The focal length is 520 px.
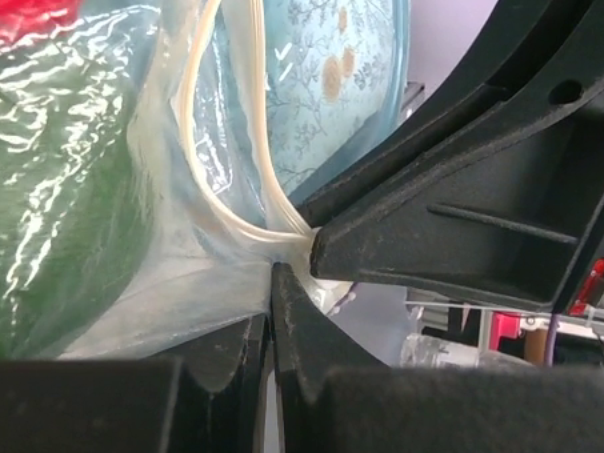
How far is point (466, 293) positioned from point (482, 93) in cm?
5.9

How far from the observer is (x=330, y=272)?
0.452ft

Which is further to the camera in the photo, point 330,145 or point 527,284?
point 330,145

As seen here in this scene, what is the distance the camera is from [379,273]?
14.4 cm

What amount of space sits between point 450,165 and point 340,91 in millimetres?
336

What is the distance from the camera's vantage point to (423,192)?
14.2 cm

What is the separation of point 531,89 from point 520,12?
0.035 meters

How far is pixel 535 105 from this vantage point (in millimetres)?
141

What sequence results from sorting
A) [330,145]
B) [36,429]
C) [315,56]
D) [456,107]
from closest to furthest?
[36,429] → [456,107] → [315,56] → [330,145]

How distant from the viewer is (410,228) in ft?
0.474

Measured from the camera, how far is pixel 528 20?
0.524 feet

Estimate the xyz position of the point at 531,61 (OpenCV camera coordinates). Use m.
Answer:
(0.070, -0.050, 0.161)

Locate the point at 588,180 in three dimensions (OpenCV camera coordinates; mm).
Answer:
(82, -13, 153)

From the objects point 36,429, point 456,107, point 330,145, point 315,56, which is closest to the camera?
point 36,429

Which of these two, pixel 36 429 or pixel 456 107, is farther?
pixel 456 107

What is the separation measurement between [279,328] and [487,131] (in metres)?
0.083

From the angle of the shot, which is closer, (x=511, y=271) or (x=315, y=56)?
(x=511, y=271)

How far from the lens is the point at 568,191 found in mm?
157

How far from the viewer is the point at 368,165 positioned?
0.148 metres

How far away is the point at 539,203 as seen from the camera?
0.162m

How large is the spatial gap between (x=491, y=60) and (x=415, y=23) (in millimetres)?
537

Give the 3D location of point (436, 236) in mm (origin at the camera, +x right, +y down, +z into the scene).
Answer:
(38, 3, 150)

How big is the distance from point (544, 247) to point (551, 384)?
0.455 feet
